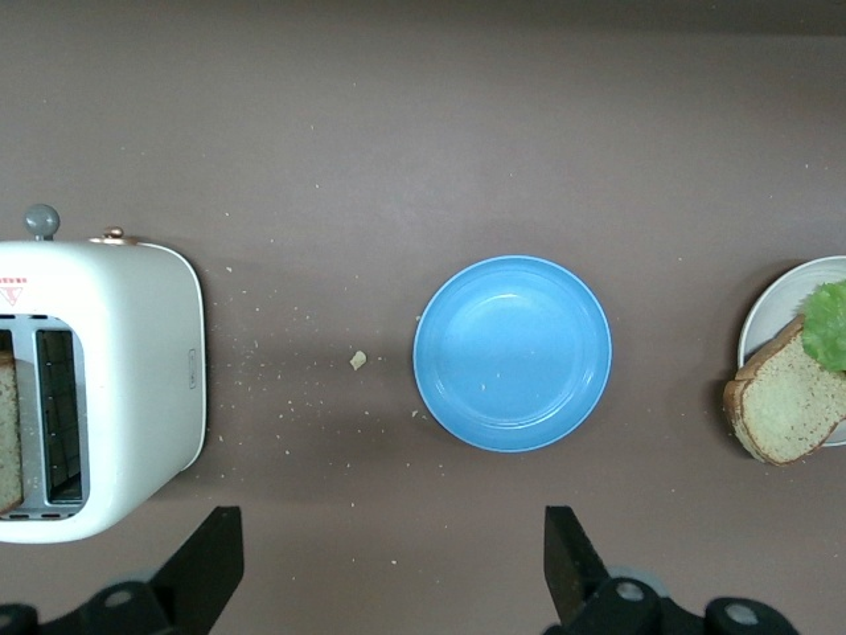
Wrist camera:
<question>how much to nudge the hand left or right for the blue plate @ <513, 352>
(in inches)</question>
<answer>3.8 in right.</answer>
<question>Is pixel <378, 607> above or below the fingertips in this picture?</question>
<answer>Below.</answer>
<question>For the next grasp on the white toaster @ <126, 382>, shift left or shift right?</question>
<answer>Left.</answer>
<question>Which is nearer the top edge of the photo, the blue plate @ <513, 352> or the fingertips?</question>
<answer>The blue plate @ <513, 352>.</answer>
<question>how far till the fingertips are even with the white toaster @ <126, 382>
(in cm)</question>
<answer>20.8 cm.</answer>
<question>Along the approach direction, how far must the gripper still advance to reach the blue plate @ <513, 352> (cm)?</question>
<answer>36.2 cm.</answer>
